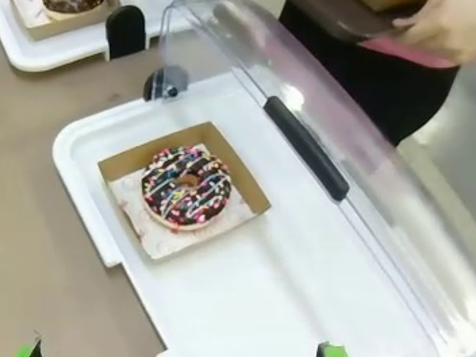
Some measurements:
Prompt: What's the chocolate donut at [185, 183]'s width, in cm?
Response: 9.2 centimeters, roughly.

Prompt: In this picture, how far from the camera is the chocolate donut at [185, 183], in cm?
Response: It's 50.2 centimeters away.

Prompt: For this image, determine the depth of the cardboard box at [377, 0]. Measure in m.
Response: Close to 0.460 meters.

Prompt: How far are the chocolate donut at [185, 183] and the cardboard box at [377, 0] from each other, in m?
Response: approx 0.292 meters

